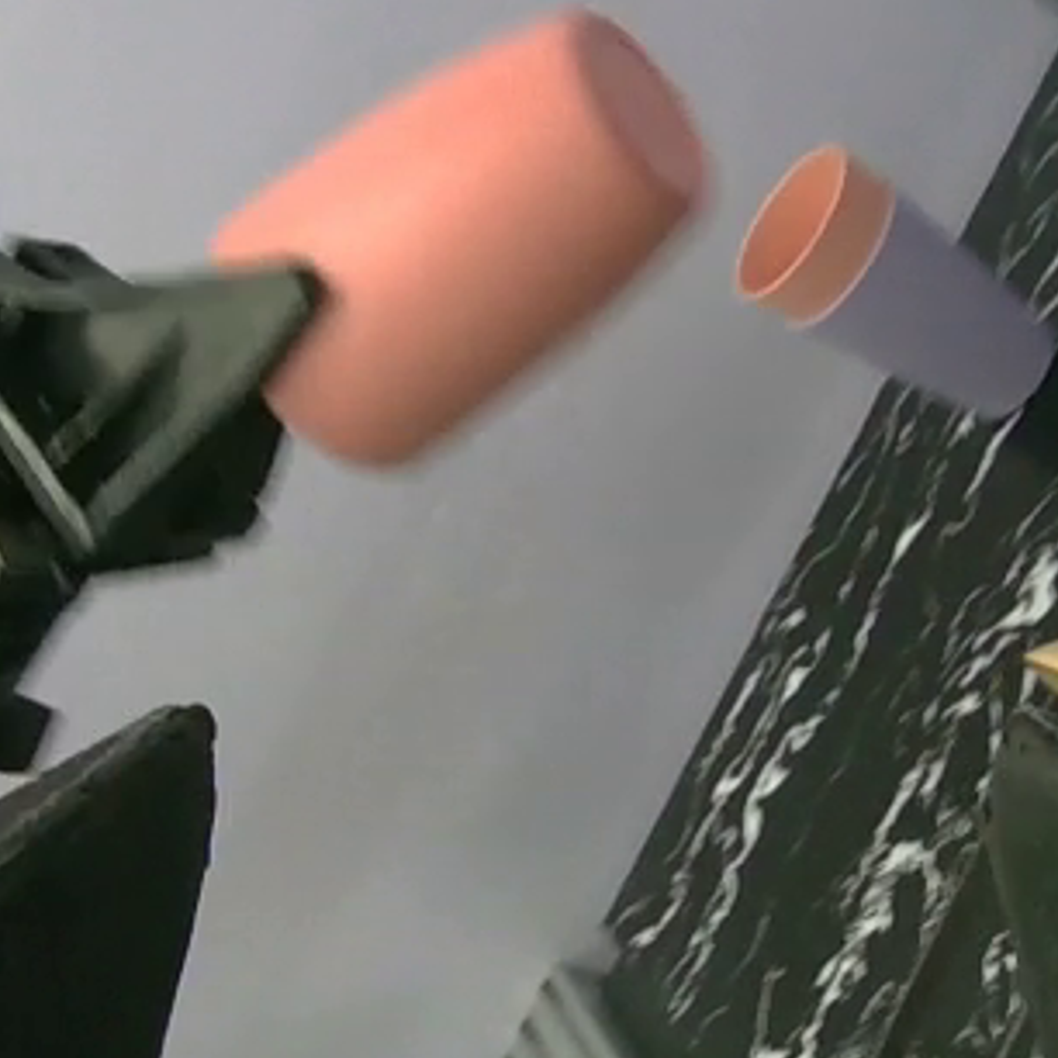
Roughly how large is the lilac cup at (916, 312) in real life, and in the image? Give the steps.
Real span: about 17.5 cm
Edges: (764, 201), (1032, 396)
Span in pixels = sqrt((1032 - 764)^2 + (396 - 201)^2) = 331 px
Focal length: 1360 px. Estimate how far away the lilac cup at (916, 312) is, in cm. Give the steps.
Distance from the camera = focal length * real span / span in pixels = 1360 * 17.5 / 331 = 71.9 cm
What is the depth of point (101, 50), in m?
0.71
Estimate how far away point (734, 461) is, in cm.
86.6
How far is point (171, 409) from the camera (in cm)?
31.6
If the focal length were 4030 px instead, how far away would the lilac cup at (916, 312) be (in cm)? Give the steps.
Distance from the camera = focal length * real span / span in pixels = 4030 * 17.5 / 331 = 213.1 cm
